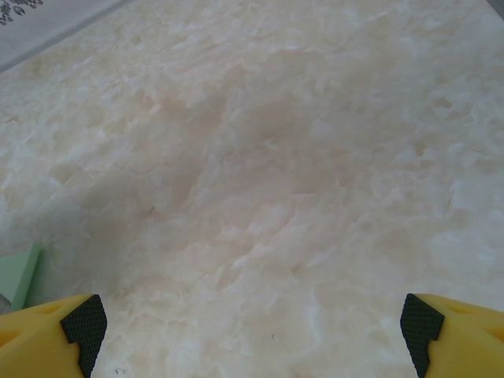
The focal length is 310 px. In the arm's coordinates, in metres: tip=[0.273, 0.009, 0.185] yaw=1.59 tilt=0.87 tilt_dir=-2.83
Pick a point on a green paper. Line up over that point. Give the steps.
Green paper: at (20, 276)
Where the gripper would land: (322, 310)
Error right in the image ≈ -0.331 m
Error up in the image ≈ 0.037 m
Image right, in the arm's axes = (cos(yaw), sin(yaw)) = (cos(1.59), sin(1.59)) = (-0.019, 1.000)
Image up, in the arm's axes = (-sin(yaw), cos(yaw)) = (-1.000, -0.019)
Move = error right · image right + error up · image up = -0.331 · (-0.019, 1.000) + 0.037 · (-1.000, -0.019) = (-0.031, -0.332) m
Goal = tip + move = (0.273, 0.009) + (-0.031, -0.332) = (0.242, -0.323) m
Distance to move = √((-0.031)² + (-0.332)²) = 0.333 m
Lined up before the move (within 0.02 m)? 0.333 ≥ 0.02, so no
